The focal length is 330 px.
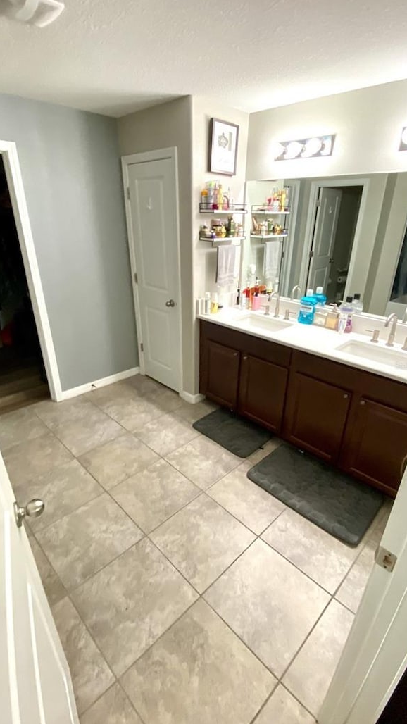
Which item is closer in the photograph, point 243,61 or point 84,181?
point 243,61

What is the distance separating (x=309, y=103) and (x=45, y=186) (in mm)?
1996

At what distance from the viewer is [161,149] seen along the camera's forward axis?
8.23ft

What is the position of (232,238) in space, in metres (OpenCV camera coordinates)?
(0.23, -0.99, 2.66)

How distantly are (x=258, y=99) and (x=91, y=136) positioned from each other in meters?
1.32

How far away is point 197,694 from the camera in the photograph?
4.05 ft

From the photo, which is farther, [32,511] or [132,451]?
[132,451]

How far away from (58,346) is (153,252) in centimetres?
118

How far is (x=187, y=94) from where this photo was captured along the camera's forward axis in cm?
220

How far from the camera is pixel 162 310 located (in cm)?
309

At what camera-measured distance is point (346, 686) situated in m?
0.99

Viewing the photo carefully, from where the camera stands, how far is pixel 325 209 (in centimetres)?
240

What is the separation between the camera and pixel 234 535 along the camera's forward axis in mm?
1840

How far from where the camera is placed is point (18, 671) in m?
0.55

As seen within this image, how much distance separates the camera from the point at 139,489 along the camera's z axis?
2151 millimetres

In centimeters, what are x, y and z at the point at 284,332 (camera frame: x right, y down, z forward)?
(59, -22, 241)

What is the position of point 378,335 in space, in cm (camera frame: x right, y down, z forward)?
(119, -18, 224)

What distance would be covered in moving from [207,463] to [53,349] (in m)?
1.69

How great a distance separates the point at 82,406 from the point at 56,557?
1478mm

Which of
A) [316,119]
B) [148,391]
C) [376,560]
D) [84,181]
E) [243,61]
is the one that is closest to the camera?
[376,560]

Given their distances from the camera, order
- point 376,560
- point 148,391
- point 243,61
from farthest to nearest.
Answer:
point 148,391, point 243,61, point 376,560

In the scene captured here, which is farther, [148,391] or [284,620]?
[148,391]

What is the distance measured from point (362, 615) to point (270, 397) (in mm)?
1632
